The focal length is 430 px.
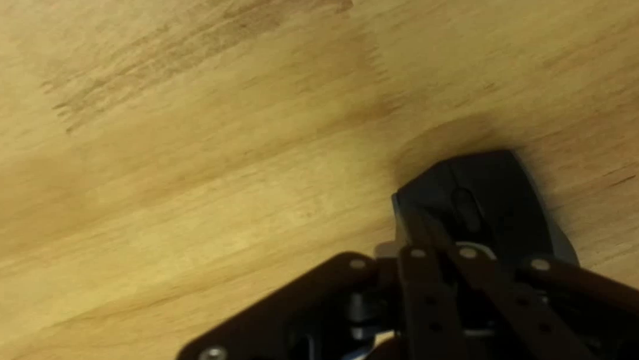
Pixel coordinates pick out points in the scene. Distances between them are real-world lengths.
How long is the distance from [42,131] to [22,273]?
7.3 centimetres

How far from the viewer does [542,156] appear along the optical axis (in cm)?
18.7

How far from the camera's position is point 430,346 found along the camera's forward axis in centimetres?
8.0

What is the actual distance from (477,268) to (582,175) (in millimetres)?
107

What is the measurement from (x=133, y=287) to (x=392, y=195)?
0.133 metres

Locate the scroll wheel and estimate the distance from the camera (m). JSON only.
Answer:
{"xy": [467, 210], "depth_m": 0.171}

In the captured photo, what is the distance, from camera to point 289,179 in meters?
0.193

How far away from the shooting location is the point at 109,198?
0.198 m

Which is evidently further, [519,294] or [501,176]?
[501,176]

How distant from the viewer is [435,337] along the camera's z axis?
0.083 metres

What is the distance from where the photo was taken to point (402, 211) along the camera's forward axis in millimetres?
158

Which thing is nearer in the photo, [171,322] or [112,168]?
[112,168]

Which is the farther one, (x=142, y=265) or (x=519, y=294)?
(x=142, y=265)

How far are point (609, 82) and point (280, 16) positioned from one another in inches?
5.43

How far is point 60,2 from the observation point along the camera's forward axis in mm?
172

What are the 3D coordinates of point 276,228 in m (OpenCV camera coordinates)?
(-0.020, 0.022, 0.201)

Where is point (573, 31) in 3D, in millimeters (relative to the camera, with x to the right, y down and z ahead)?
(102, -59, 170)

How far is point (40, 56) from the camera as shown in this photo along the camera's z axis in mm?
178
